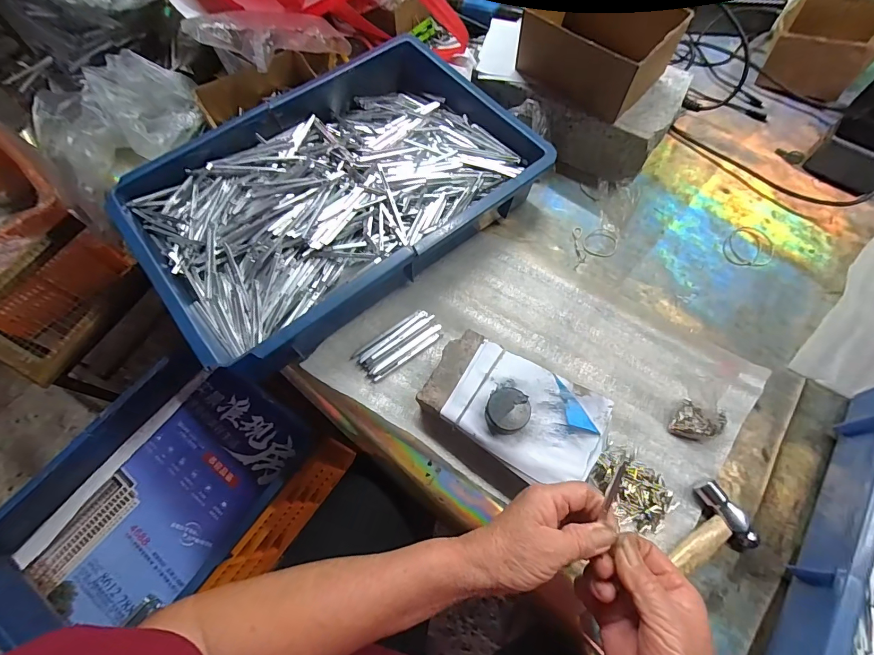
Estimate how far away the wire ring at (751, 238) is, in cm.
49.8
